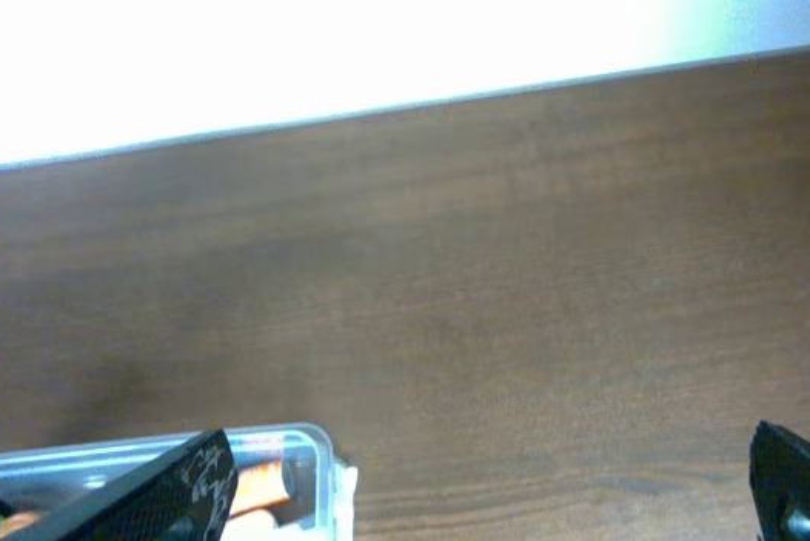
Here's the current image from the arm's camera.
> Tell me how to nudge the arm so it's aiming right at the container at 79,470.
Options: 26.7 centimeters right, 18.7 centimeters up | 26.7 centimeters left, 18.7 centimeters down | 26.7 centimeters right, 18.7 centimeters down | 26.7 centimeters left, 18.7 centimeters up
26.7 centimeters left, 18.7 centimeters down
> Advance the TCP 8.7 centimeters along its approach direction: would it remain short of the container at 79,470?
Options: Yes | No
Yes
